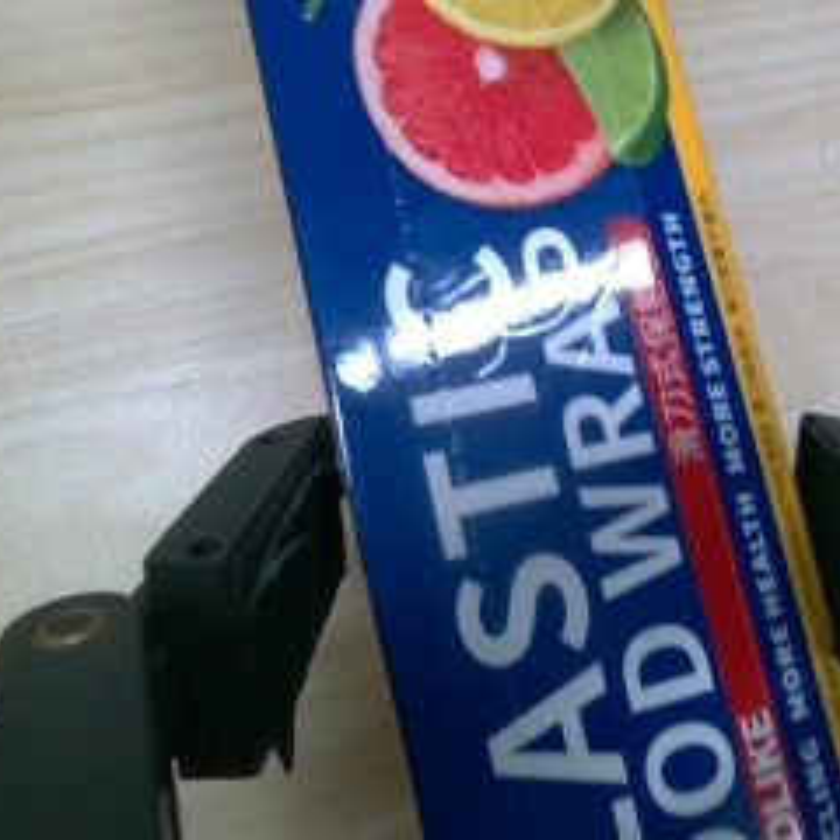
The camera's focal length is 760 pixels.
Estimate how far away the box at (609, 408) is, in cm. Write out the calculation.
Physical size ≈ 4.7 cm
Endpoints: (345, 468), (762, 374)
Size in pixels = √((762 − 345)² + (468 − 374)²) = 427 px
Depth = focal length × physical size ÷ size in pixels = 760 × 4.7 ÷ 427 = 8.4 cm
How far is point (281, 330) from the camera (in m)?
0.133
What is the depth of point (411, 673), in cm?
7.8
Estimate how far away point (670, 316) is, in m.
0.085
